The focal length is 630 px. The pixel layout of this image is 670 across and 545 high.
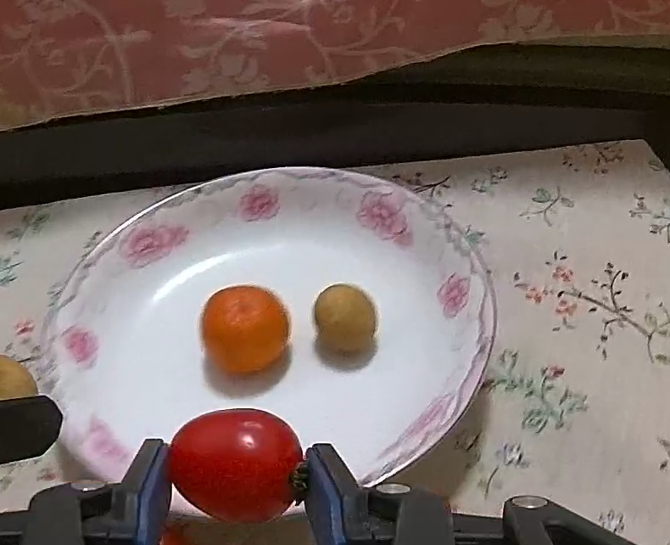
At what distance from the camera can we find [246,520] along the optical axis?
0.136m

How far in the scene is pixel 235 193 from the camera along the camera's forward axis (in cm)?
31.1

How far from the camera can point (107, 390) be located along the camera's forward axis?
244 mm

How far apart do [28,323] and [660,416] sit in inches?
11.80

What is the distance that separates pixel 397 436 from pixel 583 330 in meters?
0.107

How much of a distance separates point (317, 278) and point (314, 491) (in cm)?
17.1

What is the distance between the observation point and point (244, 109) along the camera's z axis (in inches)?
13.29

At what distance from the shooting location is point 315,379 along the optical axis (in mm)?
252

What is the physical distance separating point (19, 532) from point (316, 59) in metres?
0.282

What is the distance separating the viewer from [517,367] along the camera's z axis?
0.254m

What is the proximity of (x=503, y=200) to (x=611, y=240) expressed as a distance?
0.207 ft

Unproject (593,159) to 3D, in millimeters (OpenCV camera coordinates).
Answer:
(150, -65, 339)

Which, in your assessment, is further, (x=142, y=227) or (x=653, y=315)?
(x=142, y=227)

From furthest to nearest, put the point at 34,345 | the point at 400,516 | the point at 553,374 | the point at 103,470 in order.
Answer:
the point at 34,345 > the point at 553,374 > the point at 103,470 > the point at 400,516

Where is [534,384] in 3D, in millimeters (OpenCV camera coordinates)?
(82, 44, 247)

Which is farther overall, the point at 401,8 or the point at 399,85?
the point at 399,85

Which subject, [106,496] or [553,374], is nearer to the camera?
[106,496]

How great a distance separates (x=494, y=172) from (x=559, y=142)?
4.6cm

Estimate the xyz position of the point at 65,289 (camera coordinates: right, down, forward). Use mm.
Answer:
(-118, 7, 261)

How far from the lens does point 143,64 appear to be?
32.4 cm

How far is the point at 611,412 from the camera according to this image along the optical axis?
9.18 inches

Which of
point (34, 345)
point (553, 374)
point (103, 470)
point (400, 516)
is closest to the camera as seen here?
point (400, 516)

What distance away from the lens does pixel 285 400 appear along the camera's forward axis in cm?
24.6
